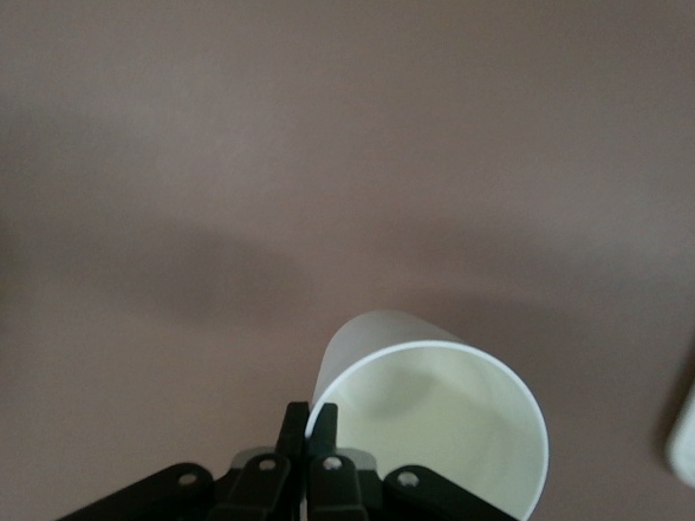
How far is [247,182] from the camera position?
33.3 centimetres

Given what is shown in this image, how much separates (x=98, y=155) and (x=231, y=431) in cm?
23.5

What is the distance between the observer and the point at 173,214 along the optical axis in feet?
1.107

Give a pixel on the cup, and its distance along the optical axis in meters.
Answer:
[432,416], 0.220 meters

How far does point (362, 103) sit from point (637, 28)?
191 millimetres

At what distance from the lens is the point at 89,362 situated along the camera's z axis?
358mm

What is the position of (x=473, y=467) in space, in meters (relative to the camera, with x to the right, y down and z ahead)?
(0.052, 0.085, 0.186)

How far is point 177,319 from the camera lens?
1.151 ft

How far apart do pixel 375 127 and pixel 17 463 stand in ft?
1.319

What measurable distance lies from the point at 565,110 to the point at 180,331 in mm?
326

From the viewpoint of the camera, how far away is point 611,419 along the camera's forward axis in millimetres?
360

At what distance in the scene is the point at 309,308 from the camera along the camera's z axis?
348 mm

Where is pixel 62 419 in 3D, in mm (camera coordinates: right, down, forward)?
(-235, 131, 367)

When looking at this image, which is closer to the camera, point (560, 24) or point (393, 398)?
point (393, 398)

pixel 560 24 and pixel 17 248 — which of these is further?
pixel 17 248

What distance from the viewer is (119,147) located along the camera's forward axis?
33.0 cm

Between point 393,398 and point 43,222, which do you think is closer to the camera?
point 393,398

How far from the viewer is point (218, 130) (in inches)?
12.88
